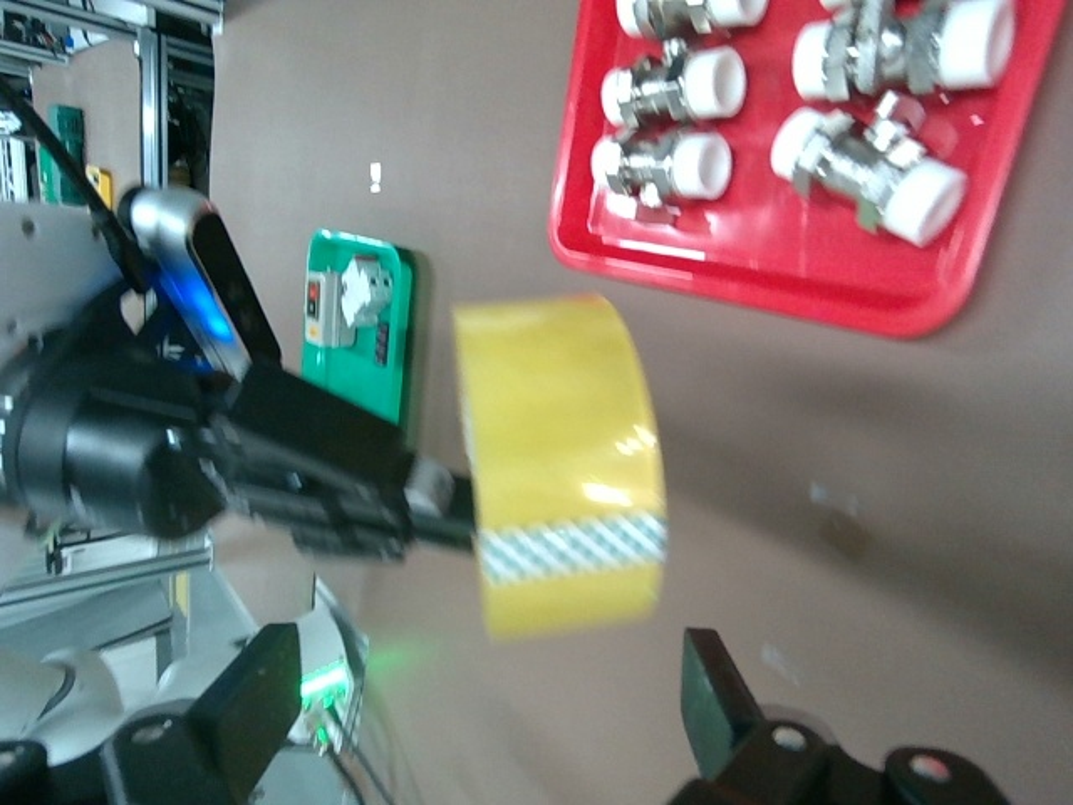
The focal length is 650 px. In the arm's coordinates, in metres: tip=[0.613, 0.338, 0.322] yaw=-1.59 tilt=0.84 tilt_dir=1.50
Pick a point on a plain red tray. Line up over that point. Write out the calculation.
Plain red tray: at (761, 247)
Going straight down, the gripper lands at: (622, 592)
Gap right in the image: about -0.107 m (measured in the arm's xy plane; from this camera angle, the point appears right of the landing spot)
Gap up in the image: about 0.145 m
Image right, in the arm's axes = (cos(yaw), sin(yaw)) = (cos(-1.59), sin(-1.59)) = (-0.019, -1.000)
Image up, in the arm's axes = (-sin(yaw), cos(yaw)) = (1.000, -0.019)
Move = gap right * image right + gap up * image up = -0.107 * (-0.019, -1.000) + 0.145 * (1.000, -0.019) = (0.147, 0.104) m
Target = tip + move = (0.613, 0.338) + (0.147, 0.104) = (0.760, 0.442) m
Length of the move = sqrt(0.147^2 + 0.104^2) = 0.180 m
Lined up already (within 0.02 m)? 0.180 >= 0.02, so no
